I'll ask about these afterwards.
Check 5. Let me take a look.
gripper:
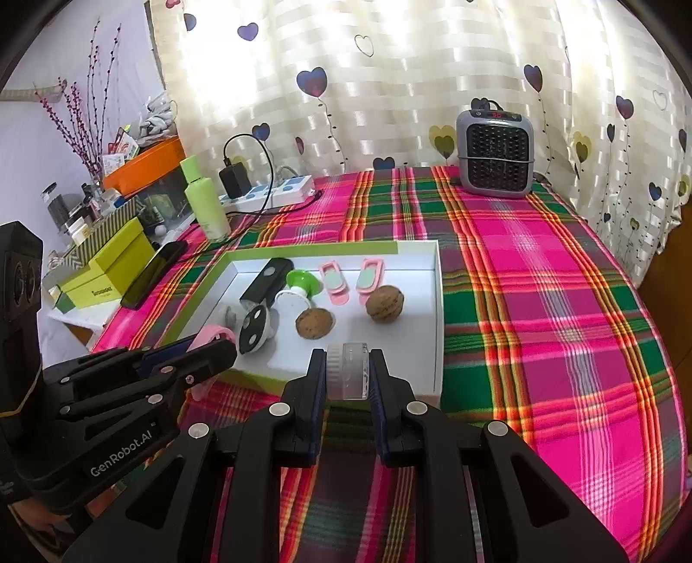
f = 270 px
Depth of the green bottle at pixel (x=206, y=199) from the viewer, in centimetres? The green bottle at pixel (x=206, y=199) appears at a camera distance of 36.1 centimeters.
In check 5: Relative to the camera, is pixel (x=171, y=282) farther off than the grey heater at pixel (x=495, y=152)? yes
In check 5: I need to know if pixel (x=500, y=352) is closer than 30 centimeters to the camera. yes
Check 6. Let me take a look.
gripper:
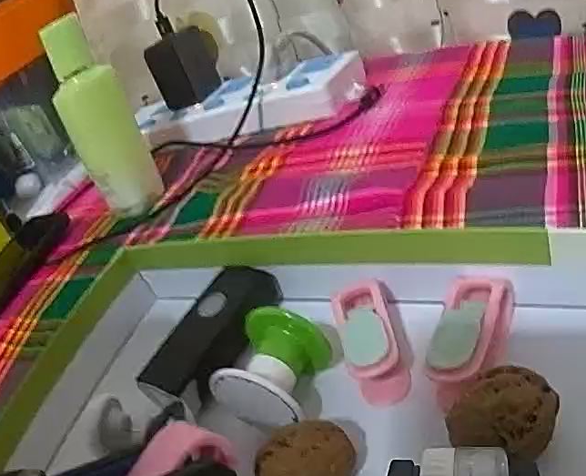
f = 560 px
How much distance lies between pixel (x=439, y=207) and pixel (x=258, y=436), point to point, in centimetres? Measured in 3D, the distance from pixel (x=439, y=207) to pixel (x=258, y=436) is 13.3 centimeters.
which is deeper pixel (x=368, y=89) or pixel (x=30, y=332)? Measured from the camera, the farther of pixel (x=368, y=89) and pixel (x=30, y=332) is pixel (x=368, y=89).
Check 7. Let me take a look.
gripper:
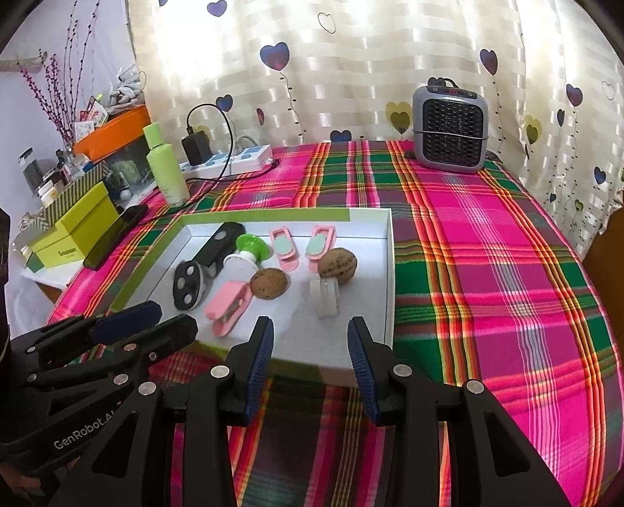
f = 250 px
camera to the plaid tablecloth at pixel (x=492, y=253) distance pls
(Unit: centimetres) The distance from the camera to the plaid tablecloth at pixel (x=492, y=253) is 19.7 centimeters.
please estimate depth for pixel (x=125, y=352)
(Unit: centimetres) Pixel (x=125, y=352) sits 8.5 centimeters from the camera.
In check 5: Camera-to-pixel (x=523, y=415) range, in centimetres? The image puts pixel (x=523, y=415) at a depth of 13.3 centimeters.
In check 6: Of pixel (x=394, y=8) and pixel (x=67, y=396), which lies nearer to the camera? In the comparison between pixel (x=394, y=8) and pixel (x=67, y=396), the closer to the camera is pixel (x=67, y=396).
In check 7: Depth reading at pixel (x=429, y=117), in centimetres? As far as I can tell, pixel (x=429, y=117) is 28.6 centimeters from the camera.
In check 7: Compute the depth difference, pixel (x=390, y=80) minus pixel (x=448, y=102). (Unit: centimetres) The camera's distance to pixel (x=390, y=80) is greater than its distance to pixel (x=448, y=102) by 14.3 centimeters.
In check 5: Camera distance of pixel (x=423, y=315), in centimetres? Pixel (x=423, y=315) has a depth from the camera of 21.4 centimeters.
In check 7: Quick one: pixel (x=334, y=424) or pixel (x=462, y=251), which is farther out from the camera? Ranking pixel (x=462, y=251) and pixel (x=334, y=424) by depth, the farther comes out as pixel (x=462, y=251).
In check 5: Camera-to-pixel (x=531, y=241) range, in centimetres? The scene depth at pixel (x=531, y=241) is 25.2 centimeters.
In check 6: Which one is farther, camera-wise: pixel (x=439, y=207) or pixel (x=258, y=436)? Of pixel (x=439, y=207) and pixel (x=258, y=436), the more remote from the camera is pixel (x=439, y=207).
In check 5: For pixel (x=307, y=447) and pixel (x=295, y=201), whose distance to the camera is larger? Comparing how far pixel (x=307, y=447) and pixel (x=295, y=201) are from the camera, the farther is pixel (x=295, y=201).
